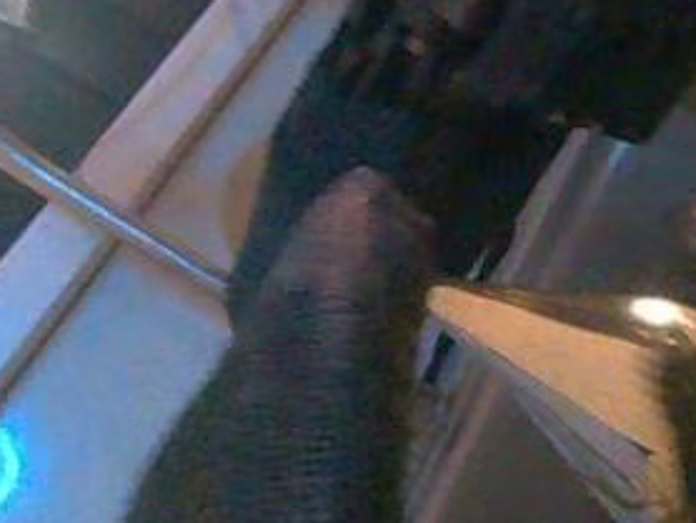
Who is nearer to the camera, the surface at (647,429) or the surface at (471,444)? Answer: Looks like the surface at (647,429).
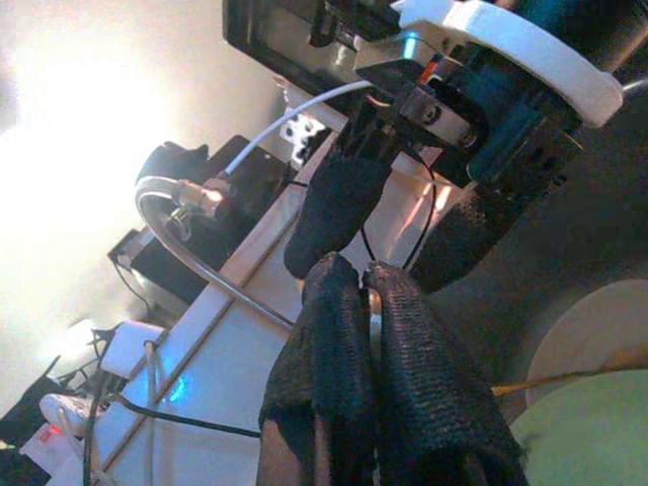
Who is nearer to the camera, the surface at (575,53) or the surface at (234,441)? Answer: Looks like the surface at (575,53).
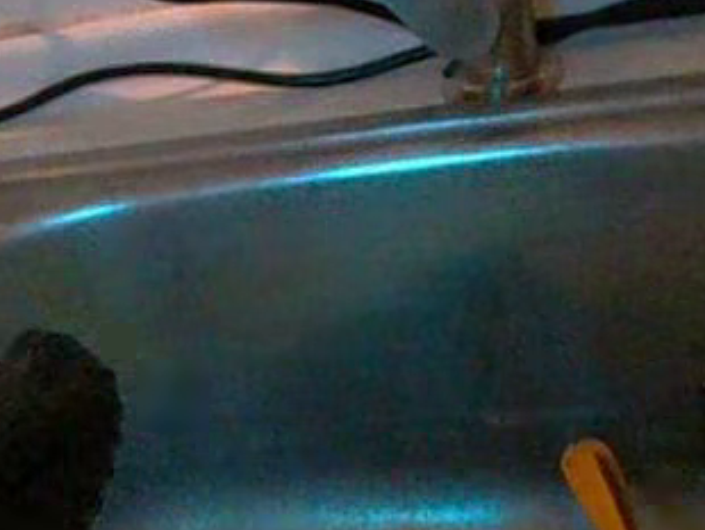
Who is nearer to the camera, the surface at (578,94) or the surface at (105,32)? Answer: Looks like the surface at (578,94).
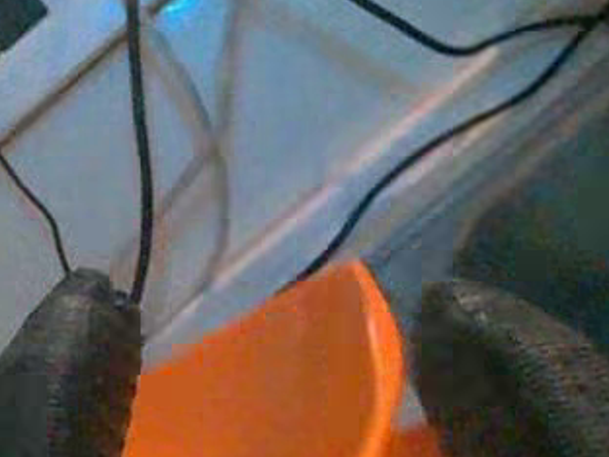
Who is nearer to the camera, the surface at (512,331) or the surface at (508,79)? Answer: Looks like the surface at (512,331).
